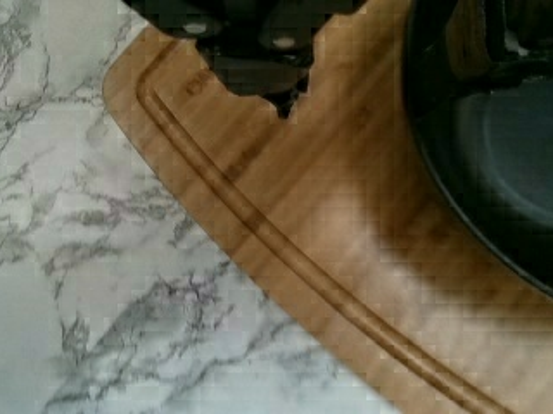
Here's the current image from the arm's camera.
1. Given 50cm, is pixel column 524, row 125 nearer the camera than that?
yes
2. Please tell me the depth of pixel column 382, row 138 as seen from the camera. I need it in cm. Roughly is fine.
25cm
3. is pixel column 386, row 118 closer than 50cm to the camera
yes
